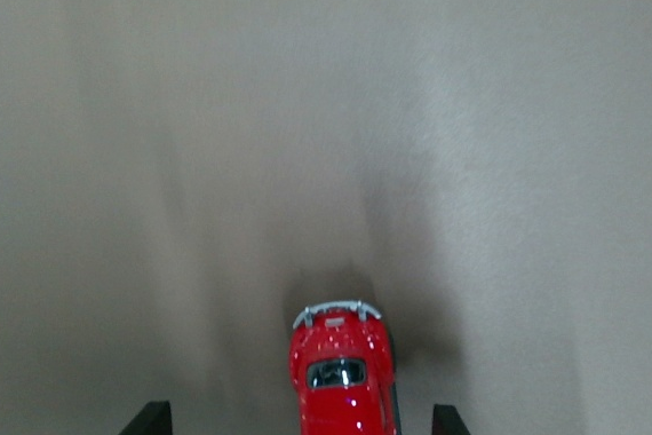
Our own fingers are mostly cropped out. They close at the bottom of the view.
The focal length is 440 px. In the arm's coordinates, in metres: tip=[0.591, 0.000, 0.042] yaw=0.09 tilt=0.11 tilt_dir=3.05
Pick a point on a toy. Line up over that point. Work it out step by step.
Toy: pixel (341, 358)
Where the gripper would land: (306, 416)
Gap right in the picture ≈ 0.013 m
Gap up in the picture ≈ 0.023 m
Picture right, in the arm's axes = (cos(yaw), sin(yaw)) = (cos(0.09), sin(0.09)) = (0.996, 0.090)
Picture up, in the arm's axes = (-sin(yaw), cos(yaw)) = (-0.090, 0.996)
Move = gap right × picture right + gap up × picture up = 0.013 × (0.996, 0.090) + 0.023 × (-0.090, 0.996) = (0.011, 0.024) m
Goal = tip + move = (0.591, 0.000) + (0.011, 0.024) = (0.602, 0.024) m
Distance to move = √(0.011² + 0.024²) = 0.026 m
Already lined up (within 0.02 m)? 0.026 ≥ 0.02, so no
